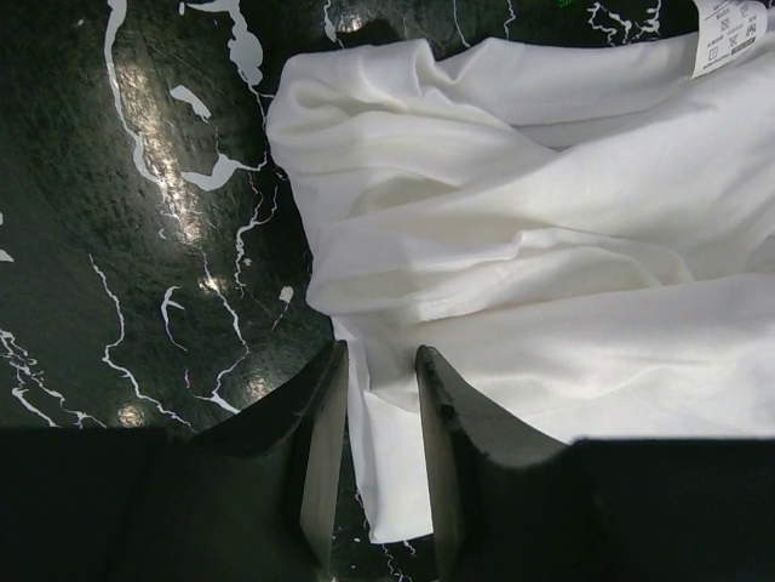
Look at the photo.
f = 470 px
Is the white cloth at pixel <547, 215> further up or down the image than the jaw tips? The white cloth at pixel <547, 215> is further up in the image.
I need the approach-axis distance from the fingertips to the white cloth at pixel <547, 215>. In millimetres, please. Around 33 mm to go.
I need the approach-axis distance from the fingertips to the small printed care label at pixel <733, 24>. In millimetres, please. Around 64 mm to go.
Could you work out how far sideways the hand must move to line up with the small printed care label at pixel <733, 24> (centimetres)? Approximately 10.0 cm to the right.
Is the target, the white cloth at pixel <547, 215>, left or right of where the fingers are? Right, no doubt.
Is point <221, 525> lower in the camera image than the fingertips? Yes.
